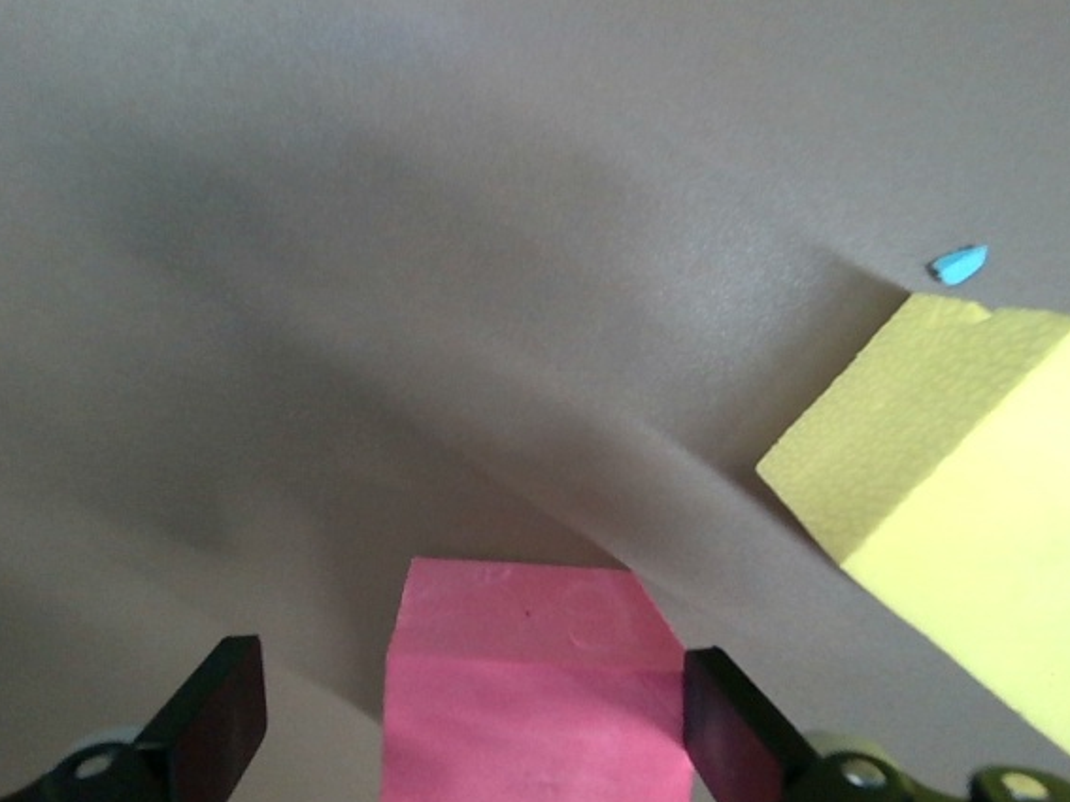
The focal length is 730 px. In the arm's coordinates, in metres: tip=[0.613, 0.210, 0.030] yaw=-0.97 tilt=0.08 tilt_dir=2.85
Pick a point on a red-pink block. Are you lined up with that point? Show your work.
Red-pink block: at (533, 685)
Where the gripper would land: (478, 642)
Offset right in the picture ≈ 0.013 m
Offset up in the picture ≈ 0.005 m (measured in the arm's xy plane; from this camera angle, the point appears below the landing spot)
Picture right, in the arm's axes = (cos(yaw), sin(yaw)) = (cos(-0.97), sin(-0.97)) = (0.565, -0.825)
Picture up, in the arm's axes = (-sin(yaw), cos(yaw)) = (0.825, 0.565)
Move = offset right × picture right + offset up × picture up = 0.013 × (0.565, -0.825) + 0.005 × (0.825, 0.565) = (0.011, -0.008) m
New position = tip + move = (0.613, 0.210) + (0.011, -0.008) = (0.624, 0.202) m
Distance to move = √(0.011² + (-0.008)²) = 0.014 m
Lined up (within 0.02 m)? 0.014 < 0.02, so yes
